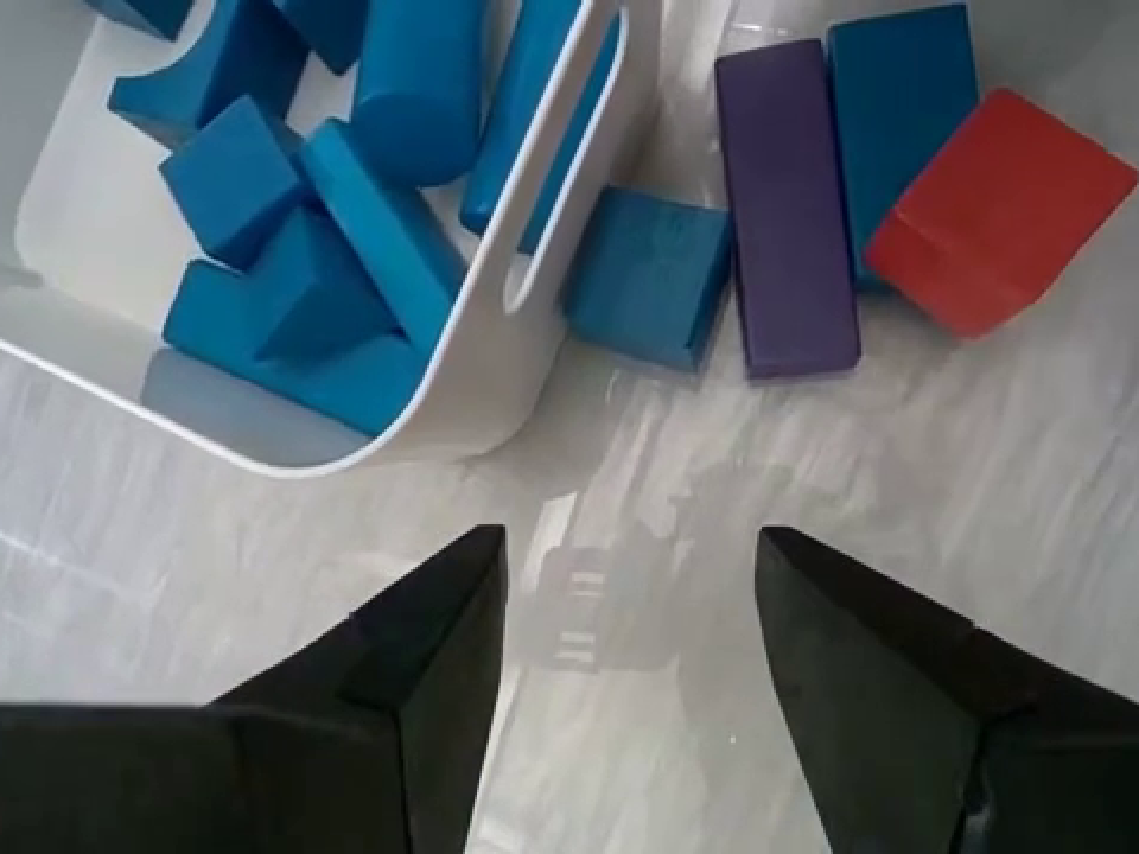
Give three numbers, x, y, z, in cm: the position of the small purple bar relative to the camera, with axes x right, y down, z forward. [5.8, -2.5, 17.0]
